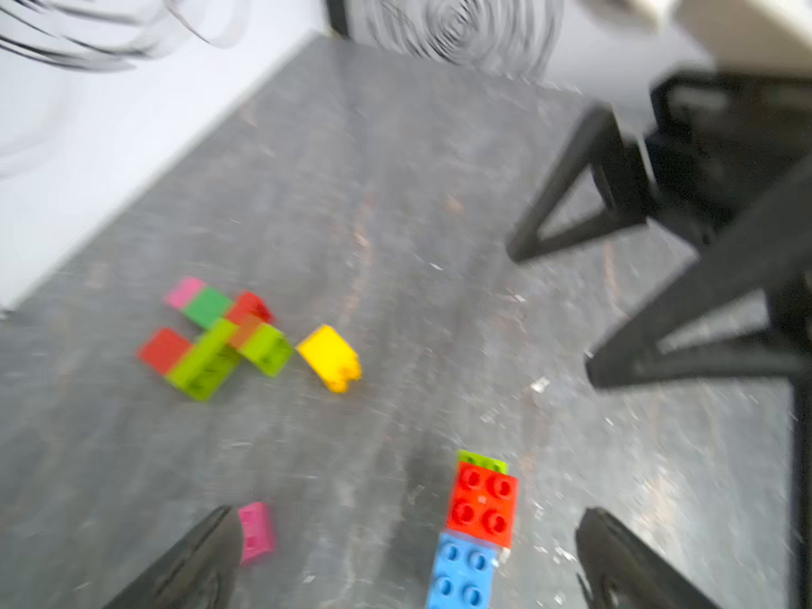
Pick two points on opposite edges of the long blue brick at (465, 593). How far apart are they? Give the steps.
True size ≈ 3.3 cm
Edges: (429, 588), (490, 597)
Apparent size = √((490 - 429)² + (597 - 588)²) = 62 px
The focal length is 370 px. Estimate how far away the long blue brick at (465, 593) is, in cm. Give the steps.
Distance = focal length × true size / apparent size = 370 × 3.3 / 62 = 19.7 cm
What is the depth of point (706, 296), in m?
0.10
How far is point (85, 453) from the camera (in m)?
0.31
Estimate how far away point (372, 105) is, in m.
0.52
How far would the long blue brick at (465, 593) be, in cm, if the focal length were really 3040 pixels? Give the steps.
Distance = focal length × true size / apparent size = 3040 × 3.3 / 62 = 161.8 cm
